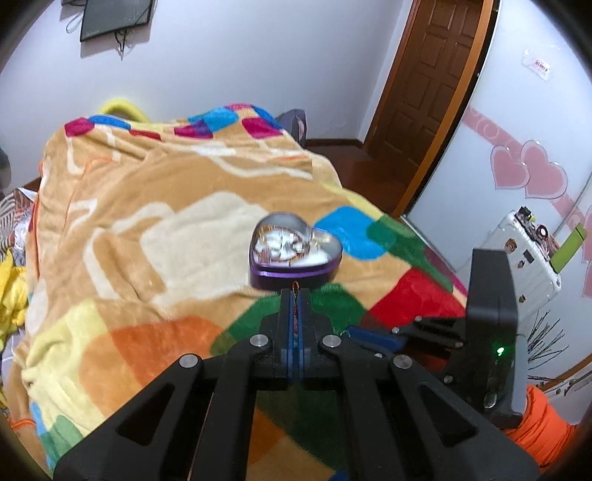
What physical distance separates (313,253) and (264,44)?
1.439m

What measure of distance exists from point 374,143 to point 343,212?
196.1cm

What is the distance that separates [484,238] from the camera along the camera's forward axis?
33.70 inches

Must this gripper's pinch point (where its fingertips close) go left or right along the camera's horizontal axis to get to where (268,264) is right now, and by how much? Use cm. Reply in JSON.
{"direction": "left", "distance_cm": 2.5}

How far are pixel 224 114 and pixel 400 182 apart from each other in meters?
1.677

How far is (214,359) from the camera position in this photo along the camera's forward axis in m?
0.073

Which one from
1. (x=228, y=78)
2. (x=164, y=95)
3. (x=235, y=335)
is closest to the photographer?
(x=235, y=335)

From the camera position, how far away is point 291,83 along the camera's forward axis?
1.326 m

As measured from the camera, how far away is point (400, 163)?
5.849 ft

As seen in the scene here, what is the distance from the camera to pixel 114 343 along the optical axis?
12.2 cm

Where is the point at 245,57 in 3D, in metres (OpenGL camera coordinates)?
(-0.305, 1.088, -1.021)

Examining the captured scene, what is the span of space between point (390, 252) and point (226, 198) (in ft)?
0.793

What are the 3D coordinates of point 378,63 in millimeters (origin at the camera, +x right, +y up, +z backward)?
(733, 1555, -1486)

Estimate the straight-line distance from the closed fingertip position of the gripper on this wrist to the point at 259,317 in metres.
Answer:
0.090

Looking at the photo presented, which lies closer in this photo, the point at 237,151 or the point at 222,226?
the point at 222,226

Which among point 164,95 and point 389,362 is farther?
point 164,95

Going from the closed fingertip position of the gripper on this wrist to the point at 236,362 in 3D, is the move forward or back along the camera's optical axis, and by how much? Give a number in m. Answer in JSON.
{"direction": "back", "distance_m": 0.063}

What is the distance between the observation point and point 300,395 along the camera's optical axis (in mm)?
151

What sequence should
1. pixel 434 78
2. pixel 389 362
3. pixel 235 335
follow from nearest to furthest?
pixel 389 362
pixel 235 335
pixel 434 78

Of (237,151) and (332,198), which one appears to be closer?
(332,198)

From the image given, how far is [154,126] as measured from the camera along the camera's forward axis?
1.819 feet

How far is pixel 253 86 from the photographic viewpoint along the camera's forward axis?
1.210m

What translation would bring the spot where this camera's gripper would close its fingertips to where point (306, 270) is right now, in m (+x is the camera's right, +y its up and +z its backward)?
(0.010, 0.005, -0.083)

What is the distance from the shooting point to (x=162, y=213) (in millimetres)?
263

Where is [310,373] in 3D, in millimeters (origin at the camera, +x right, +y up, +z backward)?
(5, -46, -68)

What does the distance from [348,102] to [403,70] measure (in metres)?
0.609

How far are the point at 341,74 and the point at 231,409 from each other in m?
1.971
